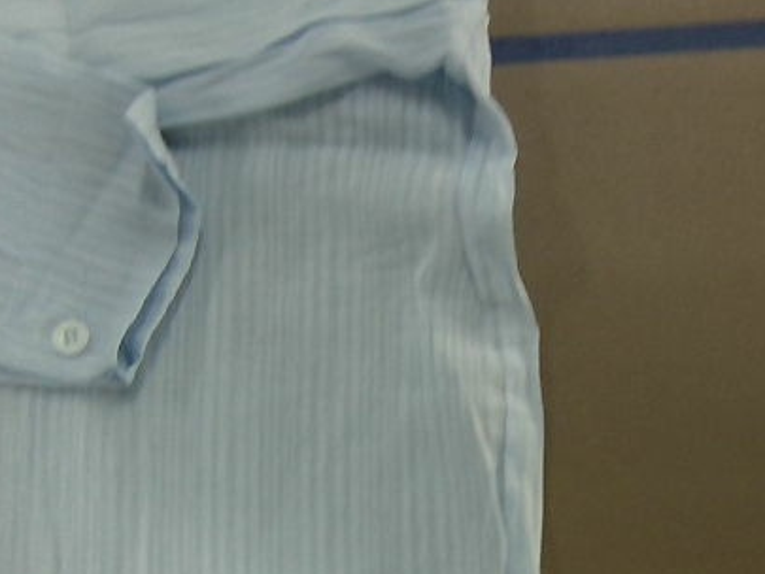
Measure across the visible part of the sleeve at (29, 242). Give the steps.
Physical size ≈ 12.3 cm
Endpoints: (29, 44), (29, 382)
Apparent size = 382 − 44 = 338 px
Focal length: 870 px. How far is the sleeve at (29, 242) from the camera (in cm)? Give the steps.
Depth = focal length × physical size / apparent size = 870 × 12.3 / 338 = 31.7 cm
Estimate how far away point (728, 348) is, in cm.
28.1
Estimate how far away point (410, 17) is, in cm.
30.1
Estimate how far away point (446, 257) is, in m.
0.29
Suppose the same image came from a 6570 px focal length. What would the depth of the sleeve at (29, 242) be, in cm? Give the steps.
Depth = focal length × physical size / apparent size = 6570 × 12.3 / 338 = 239.1 cm
